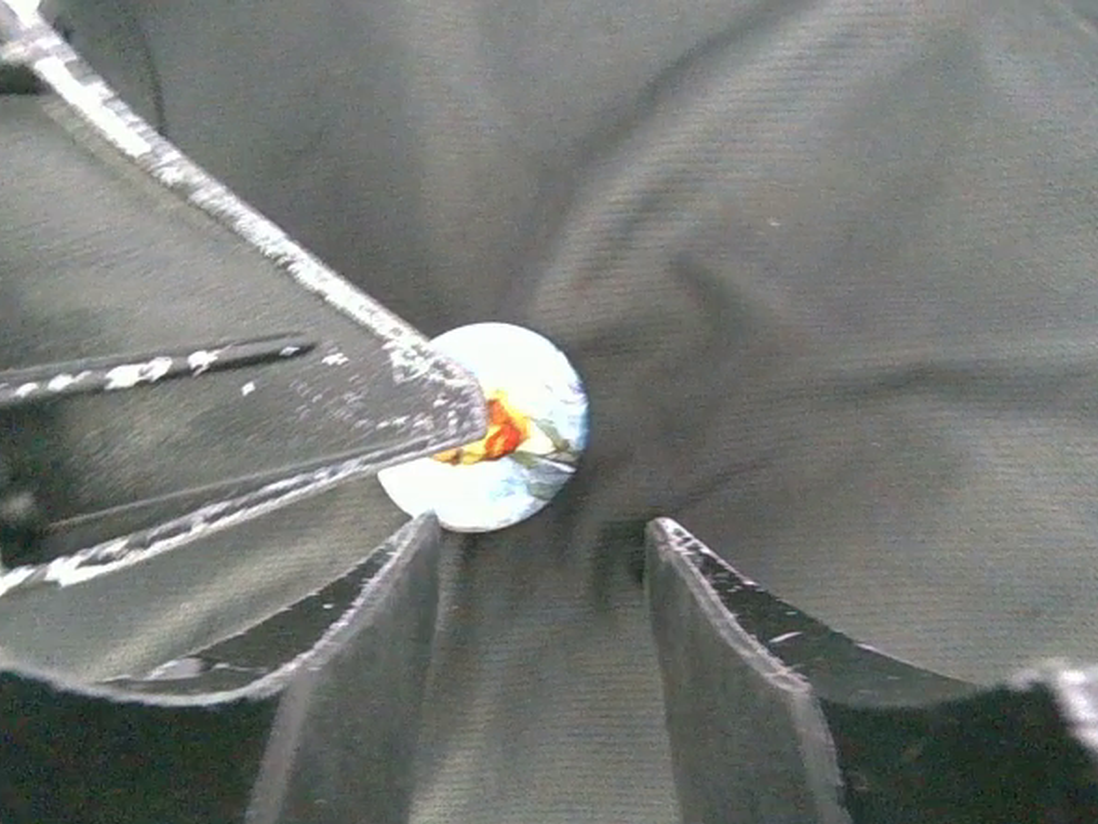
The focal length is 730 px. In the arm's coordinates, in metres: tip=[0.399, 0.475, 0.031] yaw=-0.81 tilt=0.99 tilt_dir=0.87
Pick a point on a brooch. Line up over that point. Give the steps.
Brooch: pixel (510, 438)
Spot straight below the gripper: (543, 533)
Offset right in the image ~ -0.006 m
Offset up in the image ~ 0.020 m
Image right, in the arm's axes = (cos(yaw), sin(yaw)) = (cos(-0.81), sin(-0.81)) = (0.689, -0.724)
Image up, in the arm's axes = (-sin(yaw), cos(yaw)) = (0.724, 0.689)
Move = offset right * image right + offset up * image up = -0.006 * (0.689, -0.724) + 0.020 * (0.724, 0.689) = (0.010, 0.018) m
Goal = tip + move = (0.399, 0.475) + (0.010, 0.018) = (0.409, 0.493) m
Length of the move = sqrt(0.010**2 + 0.018**2) = 0.021 m
Already lined up (within 0.02 m)? 0.021 >= 0.02, so no
